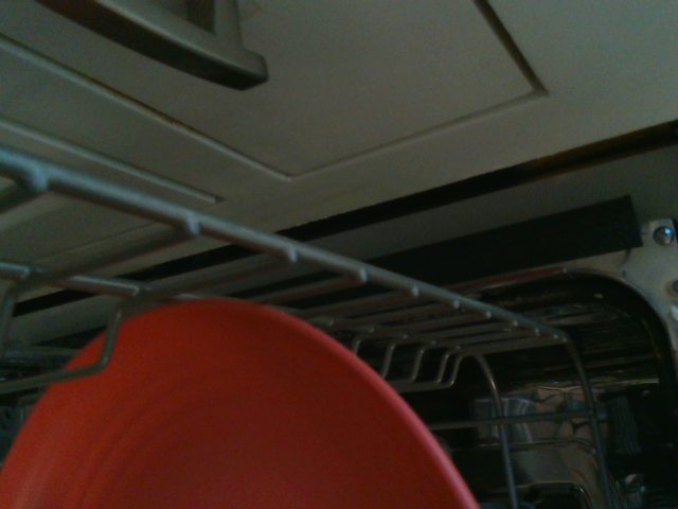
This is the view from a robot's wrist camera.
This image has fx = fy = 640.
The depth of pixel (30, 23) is 177 mm.
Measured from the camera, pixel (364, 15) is 192 mm away.
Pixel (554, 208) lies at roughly 355 mm from the camera.
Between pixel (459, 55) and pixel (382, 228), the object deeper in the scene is pixel (382, 228).
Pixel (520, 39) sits 214 mm from the camera.
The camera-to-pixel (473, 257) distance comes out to 365 mm.
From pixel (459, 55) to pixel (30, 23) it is 132 mm.
